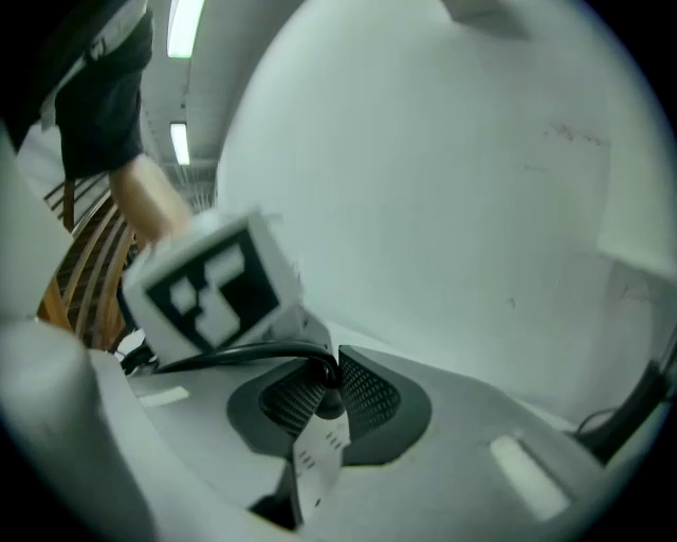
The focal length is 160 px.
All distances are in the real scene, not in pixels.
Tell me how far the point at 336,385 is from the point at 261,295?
0.08m

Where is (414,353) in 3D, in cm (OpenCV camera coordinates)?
(12.4, 13.8, 22.9)

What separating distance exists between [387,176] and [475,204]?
12.7 cm

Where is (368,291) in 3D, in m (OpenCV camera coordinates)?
(0.055, 0.041, 0.281)

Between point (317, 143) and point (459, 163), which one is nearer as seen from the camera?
point (459, 163)

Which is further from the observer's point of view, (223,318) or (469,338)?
(469,338)

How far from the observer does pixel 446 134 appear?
0.460 ft

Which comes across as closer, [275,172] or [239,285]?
[239,285]

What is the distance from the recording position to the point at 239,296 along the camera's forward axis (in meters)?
0.07

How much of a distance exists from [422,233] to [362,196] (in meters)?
0.12

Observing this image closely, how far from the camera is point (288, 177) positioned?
1.353 feet

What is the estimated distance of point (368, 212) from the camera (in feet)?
0.82

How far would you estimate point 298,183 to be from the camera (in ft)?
1.24

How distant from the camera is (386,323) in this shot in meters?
0.26

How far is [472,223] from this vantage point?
149mm

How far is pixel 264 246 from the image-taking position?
72 millimetres

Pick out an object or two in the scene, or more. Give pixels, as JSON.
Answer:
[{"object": "black plug", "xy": [326, 395]}]

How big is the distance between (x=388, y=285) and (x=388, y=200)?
131 millimetres
